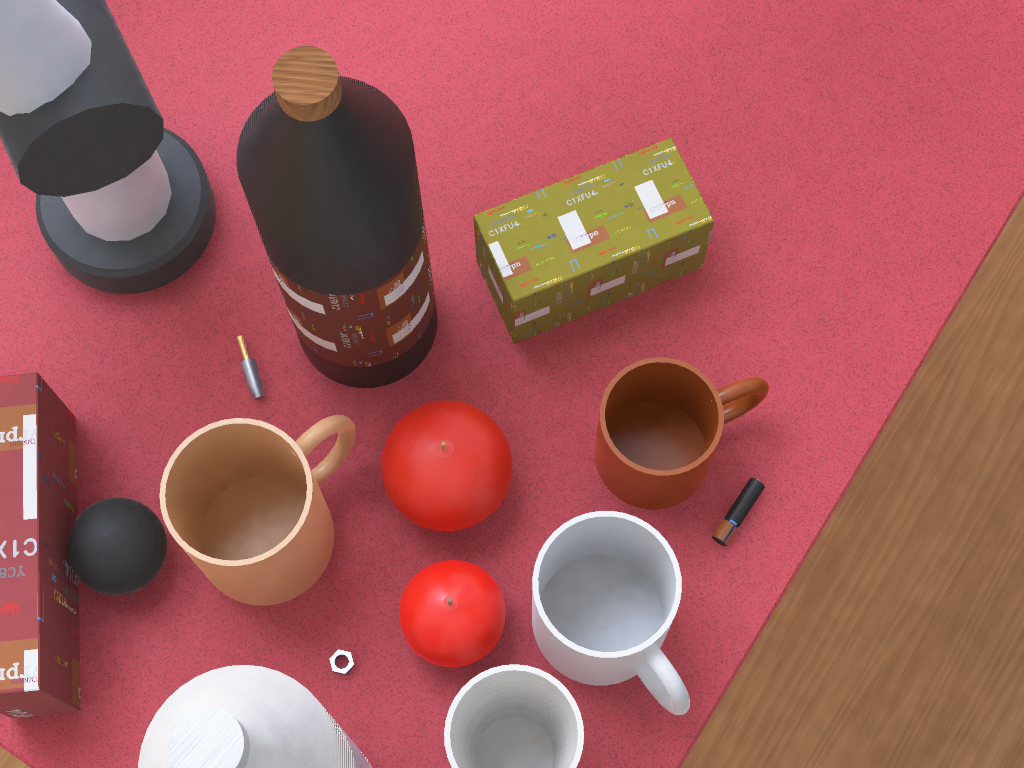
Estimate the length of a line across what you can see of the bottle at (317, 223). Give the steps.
True size ≈ 8.6 cm
Edge pixels: (263, 244), (419, 187)
Apparent size = √((419 − 263)² + (244 − 187)²) = 166 px
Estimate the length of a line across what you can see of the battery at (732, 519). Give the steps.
True size ≈ 4.5 cm
Edge pixels: (718, 542), (759, 480)
Apparent size = √((759 − 718)² + (542 − 480)²) = 74 px
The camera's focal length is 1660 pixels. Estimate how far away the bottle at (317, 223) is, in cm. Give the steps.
Depth = focal length × true size ÷ apparent size = 1660 × 8.6 ÷ 166 = 86.0 cm
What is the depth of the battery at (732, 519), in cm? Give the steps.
Depth = focal length × true size ÷ apparent size = 1660 × 4.5 ÷ 74 = 100.9 cm
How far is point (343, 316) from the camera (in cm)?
90.8
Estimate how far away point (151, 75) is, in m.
1.096
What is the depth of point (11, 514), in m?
0.911
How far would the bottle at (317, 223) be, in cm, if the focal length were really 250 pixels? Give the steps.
Depth = focal length × true size ÷ apparent size = 250 × 8.6 ÷ 166 = 13.0 cm
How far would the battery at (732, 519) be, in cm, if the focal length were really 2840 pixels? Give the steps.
Depth = focal length × true size ÷ apparent size = 2840 × 4.5 ÷ 74 = 172.7 cm
